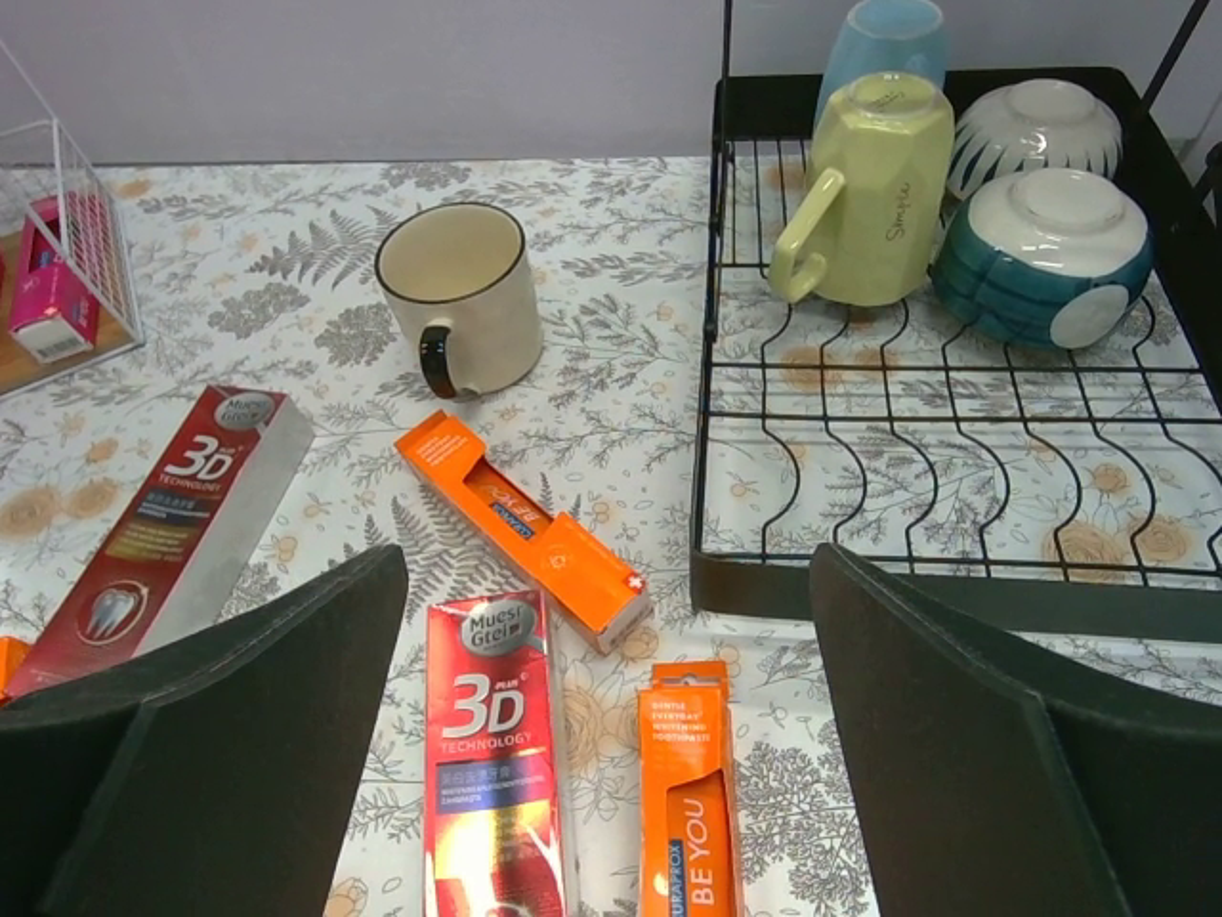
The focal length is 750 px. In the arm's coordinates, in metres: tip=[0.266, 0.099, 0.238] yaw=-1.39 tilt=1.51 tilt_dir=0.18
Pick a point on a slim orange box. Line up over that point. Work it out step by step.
Slim orange box: at (690, 812)
Spot straight below the gripper: (655, 796)
Gap right in the picture ≈ 0.013 m
Gap up in the picture ≈ -0.005 m
Picture right, in the arm's axes = (cos(yaw), sin(yaw)) = (cos(-1.39), sin(-1.39)) = (0.180, -0.984)
Picture up, in the arm's axes = (-sin(yaw), cos(yaw)) = (0.984, 0.180)
Move = gap right × picture right + gap up × picture up = 0.013 × (0.180, -0.984) + (-0.005) × (0.984, 0.180) = (-0.003, -0.014) m
New position = tip + move = (0.266, 0.099) + (-0.003, -0.014) = (0.263, 0.085) m
Length of the move = √((-0.003)² + (-0.014)²) = 0.014 m
Lined up before moving (within 0.02 m)? 0.014 < 0.02, so yes
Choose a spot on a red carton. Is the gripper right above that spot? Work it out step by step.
Red carton: at (159, 581)
Spot straight below the gripper: (655, 796)
Gap right in the picture ≈ -0.248 m
Gap up in the picture ≈ 0.102 m
Picture right, in the arm's axes = (cos(yaw), sin(yaw)) = (cos(-1.39), sin(-1.39)) = (0.180, -0.984)
Picture up, in the arm's axes = (-sin(yaw), cos(yaw)) = (0.984, 0.180)
Move = gap right × picture right + gap up × picture up = -0.248 × (0.180, -0.984) + 0.102 × (0.984, 0.180) = (0.056, 0.262) m
New position = tip + move = (0.266, 0.099) + (0.056, 0.262) = (0.322, 0.361) m
Length of the move = √(0.056² + 0.262²) = 0.268 m
Lined up (within 0.02 m)? 0.268 ≥ 0.02, so no
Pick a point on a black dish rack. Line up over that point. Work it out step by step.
Black dish rack: at (990, 396)
Spot straight below the gripper: (655, 796)
Gap right in the picture ≈ 0.202 m
Gap up in the picture ≈ 0.220 m
Picture right, in the arm's axes = (cos(yaw), sin(yaw)) = (cos(-1.39), sin(-1.39)) = (0.180, -0.984)
Picture up, in the arm's axes = (-sin(yaw), cos(yaw)) = (0.984, 0.180)
Move = gap right × picture right + gap up × picture up = 0.202 × (0.180, -0.984) + 0.220 × (0.984, 0.180) = (0.253, -0.159) m
New position = tip + move = (0.266, 0.099) + (0.253, -0.159) = (0.519, -0.060) m
Length of the move = √(0.253² + (-0.159)²) = 0.299 m
Lined up before moving (within 0.02 m)? 0.299 ≥ 0.02, so no
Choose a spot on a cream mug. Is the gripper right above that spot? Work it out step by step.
Cream mug: at (451, 268)
Spot straight below the gripper: (655, 796)
Gap right in the picture ≈ -0.116 m
Gap up in the picture ≈ 0.302 m
Picture right, in the arm's axes = (cos(yaw), sin(yaw)) = (cos(-1.39), sin(-1.39)) = (0.180, -0.984)
Picture up, in the arm's axes = (-sin(yaw), cos(yaw)) = (0.984, 0.180)
Move = gap right × picture right + gap up × picture up = -0.116 × (0.180, -0.984) + 0.302 × (0.984, 0.180) = (0.276, 0.169) m
New position = tip + move = (0.266, 0.099) + (0.276, 0.169) = (0.542, 0.268) m
Length of the move = √(0.276² + 0.169²) = 0.324 m
Lined up (within 0.02 m)? 0.324 ≥ 0.02, so no
